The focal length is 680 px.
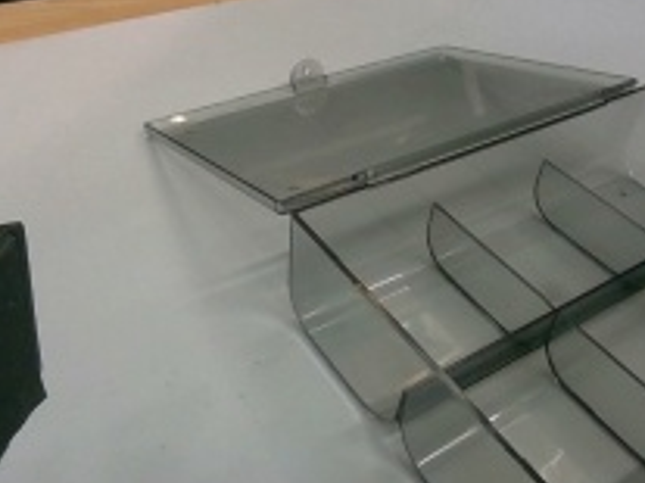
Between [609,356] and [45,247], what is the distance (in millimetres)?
204

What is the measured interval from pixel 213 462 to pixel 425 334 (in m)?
0.08

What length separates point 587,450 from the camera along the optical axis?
0.674 ft

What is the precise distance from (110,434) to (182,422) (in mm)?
21

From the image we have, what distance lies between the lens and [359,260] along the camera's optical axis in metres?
0.25

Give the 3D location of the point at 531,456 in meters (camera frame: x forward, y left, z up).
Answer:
(0.202, -0.061, -0.063)

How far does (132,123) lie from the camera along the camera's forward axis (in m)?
0.31

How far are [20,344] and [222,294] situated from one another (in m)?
0.16

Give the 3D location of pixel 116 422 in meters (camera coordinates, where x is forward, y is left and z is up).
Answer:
(0.198, 0.061, -0.053)

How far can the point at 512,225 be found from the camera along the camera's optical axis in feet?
0.91

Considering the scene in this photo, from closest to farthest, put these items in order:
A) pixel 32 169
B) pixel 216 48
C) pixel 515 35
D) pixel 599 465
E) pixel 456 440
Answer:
pixel 456 440, pixel 599 465, pixel 32 169, pixel 216 48, pixel 515 35

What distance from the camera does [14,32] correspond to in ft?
1.32

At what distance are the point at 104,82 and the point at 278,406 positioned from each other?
20.7 cm

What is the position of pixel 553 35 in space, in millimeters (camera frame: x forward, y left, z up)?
(421, -143, 128)

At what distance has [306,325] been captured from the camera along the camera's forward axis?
0.23m

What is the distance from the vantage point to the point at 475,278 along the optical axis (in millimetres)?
255

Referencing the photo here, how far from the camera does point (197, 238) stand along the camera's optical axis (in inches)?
10.19

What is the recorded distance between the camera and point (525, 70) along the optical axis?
37.9 centimetres

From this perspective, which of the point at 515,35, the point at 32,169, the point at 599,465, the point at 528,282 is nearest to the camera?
the point at 599,465

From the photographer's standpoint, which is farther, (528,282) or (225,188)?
(225,188)

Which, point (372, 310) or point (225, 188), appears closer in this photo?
point (372, 310)

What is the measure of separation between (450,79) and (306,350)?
20.1 centimetres
